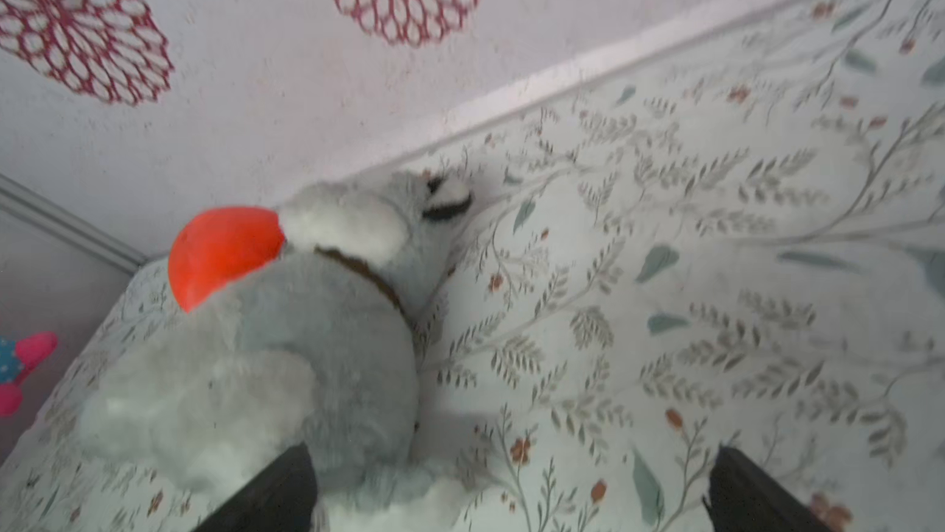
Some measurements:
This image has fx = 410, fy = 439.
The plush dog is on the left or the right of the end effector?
Left, that's it.

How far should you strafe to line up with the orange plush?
About 10.6 inches to the left.

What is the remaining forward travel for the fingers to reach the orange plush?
11.1 inches forward.

